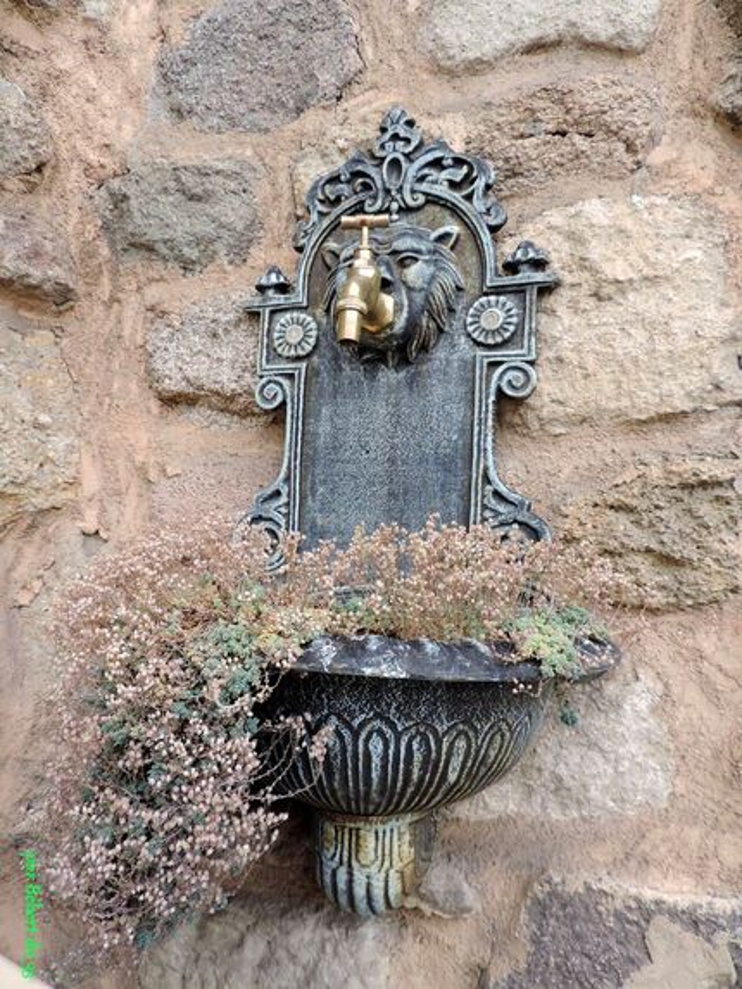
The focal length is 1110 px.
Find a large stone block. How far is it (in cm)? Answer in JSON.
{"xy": [589, 762], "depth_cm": 99.5}
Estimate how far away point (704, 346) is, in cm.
100.4
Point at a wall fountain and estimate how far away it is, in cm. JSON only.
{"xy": [406, 461], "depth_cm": 107.2}
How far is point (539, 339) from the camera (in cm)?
105.8
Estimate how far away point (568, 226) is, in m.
1.064
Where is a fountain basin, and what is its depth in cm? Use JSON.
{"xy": [402, 749], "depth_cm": 85.8}
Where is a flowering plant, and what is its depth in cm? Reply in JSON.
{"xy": [216, 675], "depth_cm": 83.5}
